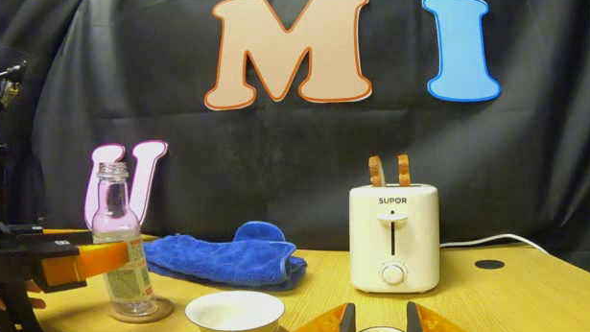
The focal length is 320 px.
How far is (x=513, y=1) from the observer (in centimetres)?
51.6

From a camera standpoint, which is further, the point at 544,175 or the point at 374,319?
the point at 544,175

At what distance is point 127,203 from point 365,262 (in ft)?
1.07

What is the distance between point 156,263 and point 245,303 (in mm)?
291

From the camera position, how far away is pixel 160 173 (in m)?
0.77

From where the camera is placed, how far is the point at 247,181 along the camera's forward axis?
705 millimetres

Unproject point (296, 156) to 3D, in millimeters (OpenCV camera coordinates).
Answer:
(4, -22, 668)

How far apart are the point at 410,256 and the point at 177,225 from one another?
0.62 m

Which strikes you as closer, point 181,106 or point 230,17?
point 230,17

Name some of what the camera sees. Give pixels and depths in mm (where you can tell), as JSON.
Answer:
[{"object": "toaster", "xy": [394, 238], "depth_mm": 382}, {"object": "cloth", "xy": [222, 257], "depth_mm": 497}, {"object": "bottle", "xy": [128, 284]}]

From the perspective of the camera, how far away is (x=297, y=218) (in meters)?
0.68

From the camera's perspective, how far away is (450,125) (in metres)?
0.59

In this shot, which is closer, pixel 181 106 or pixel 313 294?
pixel 313 294

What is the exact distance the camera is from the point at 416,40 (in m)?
0.58

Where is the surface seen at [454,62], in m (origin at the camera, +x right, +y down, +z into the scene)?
(0.328, -0.260, 0.564)

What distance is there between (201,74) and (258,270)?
533 millimetres

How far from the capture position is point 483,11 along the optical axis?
1.757ft

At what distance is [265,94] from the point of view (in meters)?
0.66
